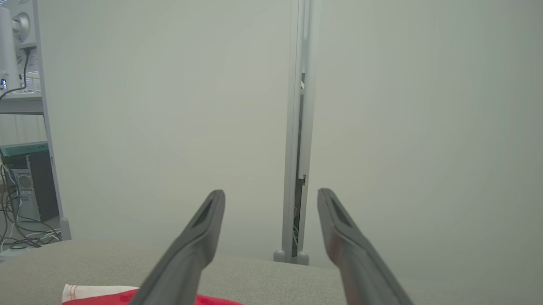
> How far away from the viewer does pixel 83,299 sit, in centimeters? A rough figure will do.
31 centimeters
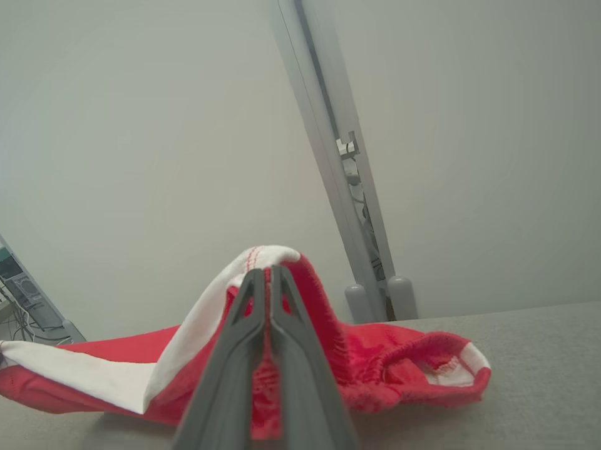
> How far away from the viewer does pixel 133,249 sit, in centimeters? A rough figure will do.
70 centimeters
